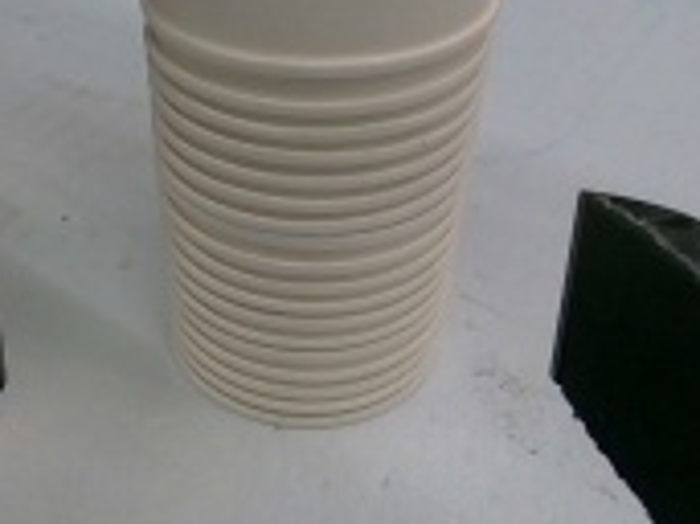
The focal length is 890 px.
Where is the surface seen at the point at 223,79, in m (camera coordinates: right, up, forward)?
(-0.024, 0.033, 0.163)

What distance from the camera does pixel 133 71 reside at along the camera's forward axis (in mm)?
348

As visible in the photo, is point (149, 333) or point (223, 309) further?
point (149, 333)

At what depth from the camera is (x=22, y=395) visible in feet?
0.709

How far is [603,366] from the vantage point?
4.25 inches

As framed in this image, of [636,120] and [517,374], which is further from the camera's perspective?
[636,120]

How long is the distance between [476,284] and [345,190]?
0.314 feet

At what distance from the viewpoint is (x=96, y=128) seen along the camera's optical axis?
1.032 feet

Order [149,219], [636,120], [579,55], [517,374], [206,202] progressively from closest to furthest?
[206,202]
[517,374]
[149,219]
[636,120]
[579,55]

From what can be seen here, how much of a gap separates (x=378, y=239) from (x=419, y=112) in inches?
1.12

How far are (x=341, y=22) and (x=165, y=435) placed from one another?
0.354ft

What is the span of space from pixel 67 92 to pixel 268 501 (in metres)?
0.202

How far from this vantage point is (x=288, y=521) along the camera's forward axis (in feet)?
0.641

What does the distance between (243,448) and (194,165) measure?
71 mm

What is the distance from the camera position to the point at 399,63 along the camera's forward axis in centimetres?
16.3

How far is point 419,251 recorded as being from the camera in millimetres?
197

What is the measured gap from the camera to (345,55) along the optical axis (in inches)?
6.29

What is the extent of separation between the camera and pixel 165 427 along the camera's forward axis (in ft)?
0.697

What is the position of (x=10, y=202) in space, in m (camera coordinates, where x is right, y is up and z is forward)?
(-0.110, 0.020, 0.277)

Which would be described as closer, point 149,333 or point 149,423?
point 149,423

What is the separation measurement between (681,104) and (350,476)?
213 millimetres

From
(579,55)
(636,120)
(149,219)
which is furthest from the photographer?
(579,55)

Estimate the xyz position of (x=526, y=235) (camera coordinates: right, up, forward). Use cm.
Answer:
(5.2, 0.8, 28.2)
